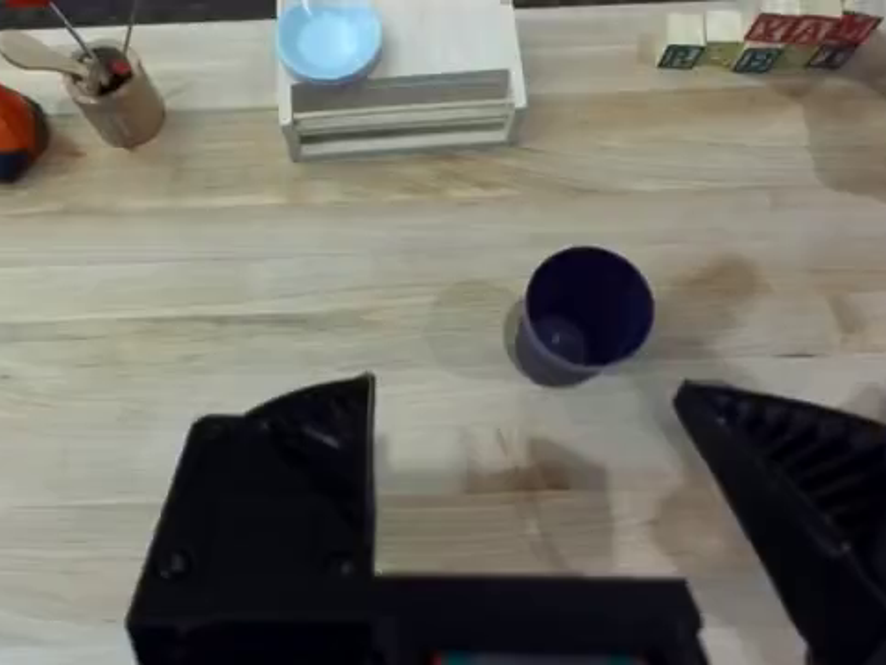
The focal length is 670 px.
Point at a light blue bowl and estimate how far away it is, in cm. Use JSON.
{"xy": [331, 36], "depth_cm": 50.2}
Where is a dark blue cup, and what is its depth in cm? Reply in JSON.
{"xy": [586, 326], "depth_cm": 48.6}
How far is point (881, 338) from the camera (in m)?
0.494
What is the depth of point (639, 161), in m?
0.539
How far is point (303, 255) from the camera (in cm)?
52.5
